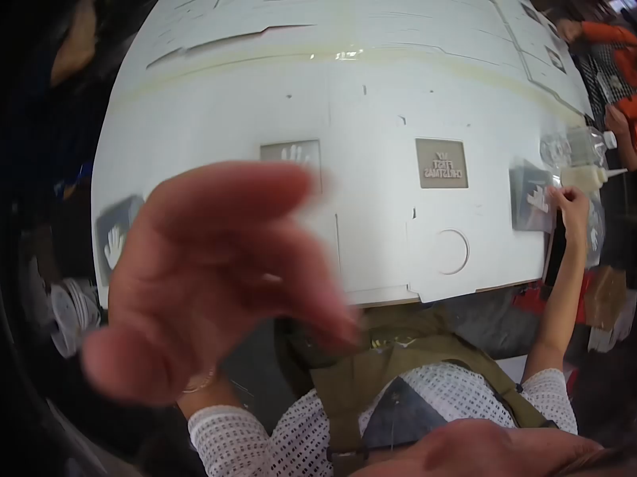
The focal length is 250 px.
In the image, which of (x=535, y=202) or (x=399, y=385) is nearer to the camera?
(x=399, y=385)

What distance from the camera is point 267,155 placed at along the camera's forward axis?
321 millimetres

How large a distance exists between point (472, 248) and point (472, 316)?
1.05 m

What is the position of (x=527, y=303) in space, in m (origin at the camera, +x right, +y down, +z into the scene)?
(1.196, 0.372, 1.007)

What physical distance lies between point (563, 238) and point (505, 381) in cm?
30.6

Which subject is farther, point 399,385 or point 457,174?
point 457,174

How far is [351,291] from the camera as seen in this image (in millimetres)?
333

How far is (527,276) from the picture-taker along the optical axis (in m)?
0.33

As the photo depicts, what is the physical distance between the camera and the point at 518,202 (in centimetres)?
31.6

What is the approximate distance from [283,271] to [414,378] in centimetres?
26.5

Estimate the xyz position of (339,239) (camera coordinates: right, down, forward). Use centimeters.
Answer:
(2.7, 0.2, 32.8)

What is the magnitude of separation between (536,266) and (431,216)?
268mm

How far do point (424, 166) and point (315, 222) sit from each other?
17.7 centimetres

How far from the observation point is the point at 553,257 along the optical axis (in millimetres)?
308

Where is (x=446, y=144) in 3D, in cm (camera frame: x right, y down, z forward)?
(19.1, -14.9, 32.1)

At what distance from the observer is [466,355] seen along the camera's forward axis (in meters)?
0.28

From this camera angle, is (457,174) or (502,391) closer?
(502,391)

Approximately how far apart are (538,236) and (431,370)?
1.123 feet

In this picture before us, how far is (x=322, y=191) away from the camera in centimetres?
32.6

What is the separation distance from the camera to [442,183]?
0.33m

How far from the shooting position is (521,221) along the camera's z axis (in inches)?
12.54
